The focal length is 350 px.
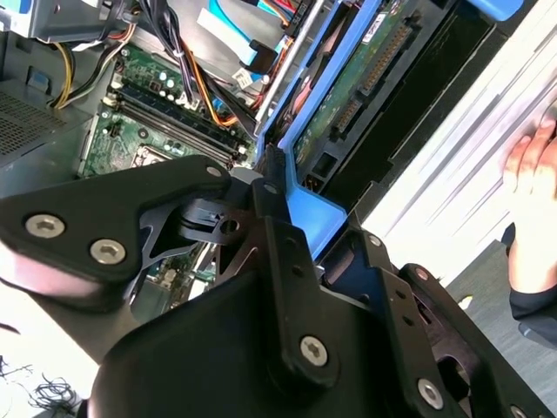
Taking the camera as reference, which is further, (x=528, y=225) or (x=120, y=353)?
(x=528, y=225)

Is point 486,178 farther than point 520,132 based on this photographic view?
Yes

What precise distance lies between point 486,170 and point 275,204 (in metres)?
0.406

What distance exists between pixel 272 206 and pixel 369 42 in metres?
0.078

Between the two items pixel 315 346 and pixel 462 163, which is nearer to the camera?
pixel 315 346

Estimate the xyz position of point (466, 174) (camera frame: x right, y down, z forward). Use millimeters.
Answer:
(234, -40, 422)

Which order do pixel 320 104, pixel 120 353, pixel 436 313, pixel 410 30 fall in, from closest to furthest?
pixel 120 353, pixel 436 313, pixel 410 30, pixel 320 104

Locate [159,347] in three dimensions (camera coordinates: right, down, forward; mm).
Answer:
(-20, 24, 57)

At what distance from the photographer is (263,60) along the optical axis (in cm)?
17.4

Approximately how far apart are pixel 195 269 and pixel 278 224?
31.9 centimetres

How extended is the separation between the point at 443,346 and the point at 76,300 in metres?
0.096

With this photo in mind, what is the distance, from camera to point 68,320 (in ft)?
0.200

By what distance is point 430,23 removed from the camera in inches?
4.79

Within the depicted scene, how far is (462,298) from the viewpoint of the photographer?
64.04 inches

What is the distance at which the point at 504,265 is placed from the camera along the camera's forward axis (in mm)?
1515

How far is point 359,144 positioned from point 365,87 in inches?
0.87

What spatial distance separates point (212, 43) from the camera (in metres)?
0.356

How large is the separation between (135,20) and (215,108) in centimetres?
10.4

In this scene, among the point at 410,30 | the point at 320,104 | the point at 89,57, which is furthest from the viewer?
the point at 89,57

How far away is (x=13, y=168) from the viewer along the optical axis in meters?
0.276

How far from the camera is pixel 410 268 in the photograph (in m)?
0.116

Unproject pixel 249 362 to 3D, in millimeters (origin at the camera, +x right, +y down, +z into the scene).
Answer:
(-5, 28, 63)

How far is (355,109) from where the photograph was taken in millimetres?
136
